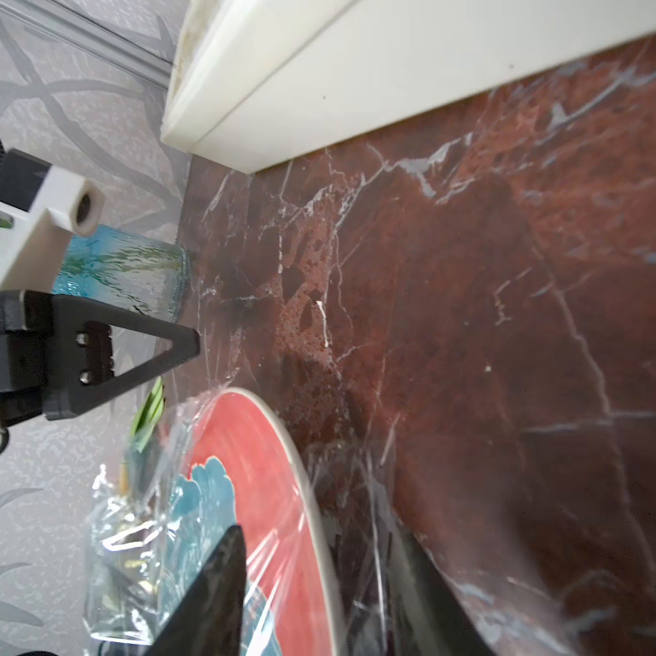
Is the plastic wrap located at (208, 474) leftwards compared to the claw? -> yes
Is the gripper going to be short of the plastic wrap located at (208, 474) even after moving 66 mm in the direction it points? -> yes
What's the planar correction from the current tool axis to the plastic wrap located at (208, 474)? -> left: 73 mm, down: 103 mm
